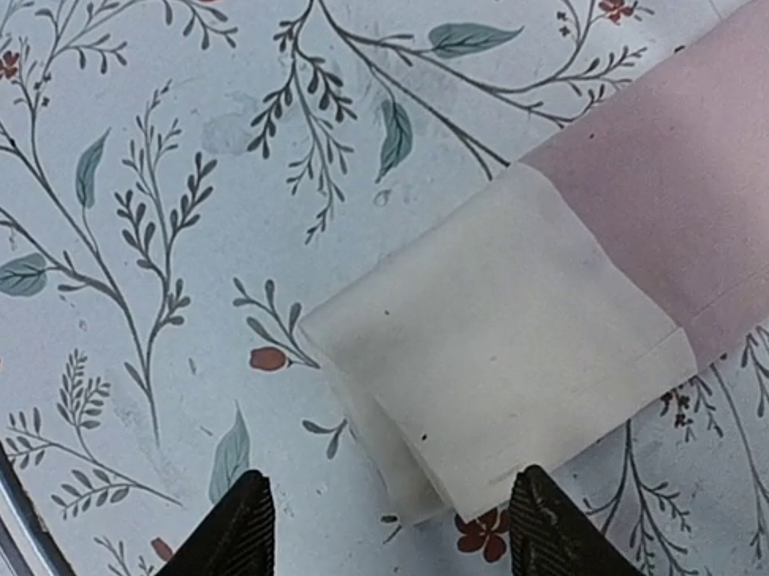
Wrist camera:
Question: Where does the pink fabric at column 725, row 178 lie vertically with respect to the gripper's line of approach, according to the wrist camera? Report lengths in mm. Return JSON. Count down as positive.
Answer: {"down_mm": -36}

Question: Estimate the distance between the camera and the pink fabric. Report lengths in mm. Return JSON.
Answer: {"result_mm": 146}

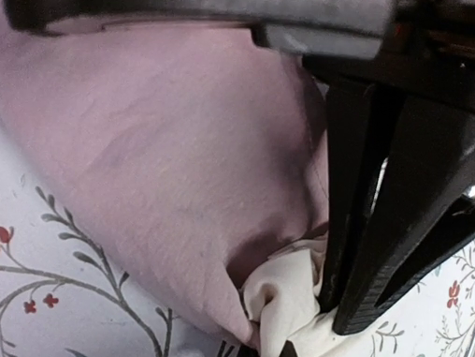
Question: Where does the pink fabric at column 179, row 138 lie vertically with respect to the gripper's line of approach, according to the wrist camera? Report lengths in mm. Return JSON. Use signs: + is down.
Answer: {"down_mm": -65}

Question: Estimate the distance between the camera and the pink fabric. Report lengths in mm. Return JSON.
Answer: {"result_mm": 83}

